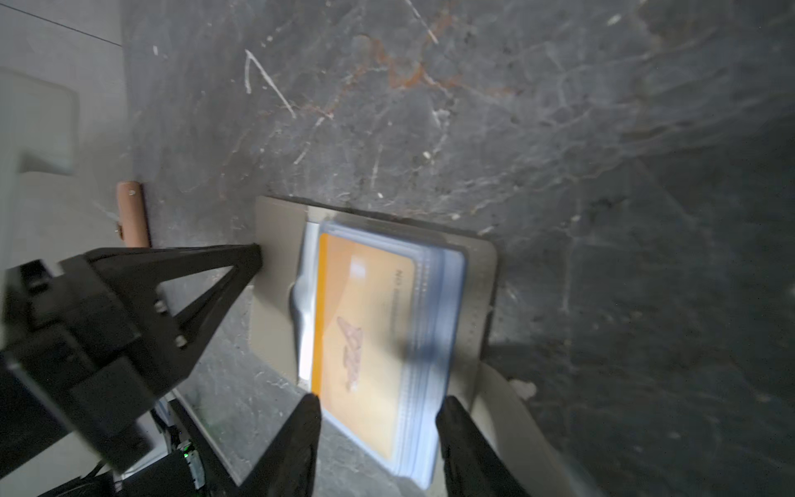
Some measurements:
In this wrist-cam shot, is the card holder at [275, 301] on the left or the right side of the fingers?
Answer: Should be left.
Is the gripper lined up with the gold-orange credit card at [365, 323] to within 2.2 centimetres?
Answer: Yes
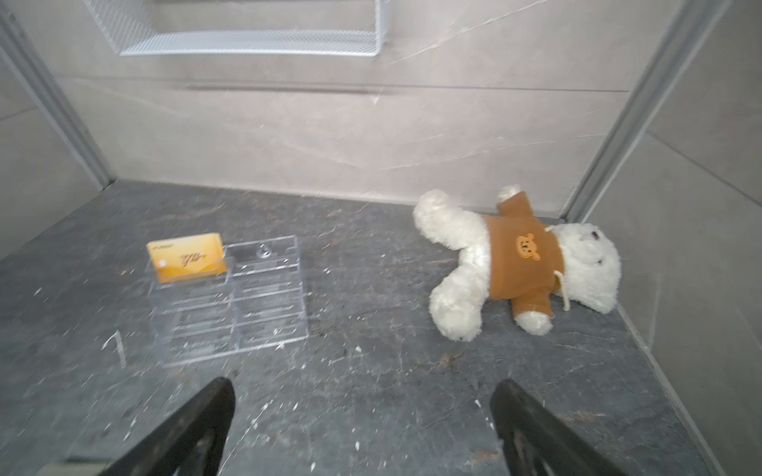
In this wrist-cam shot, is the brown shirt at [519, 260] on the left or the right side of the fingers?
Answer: Should be right.
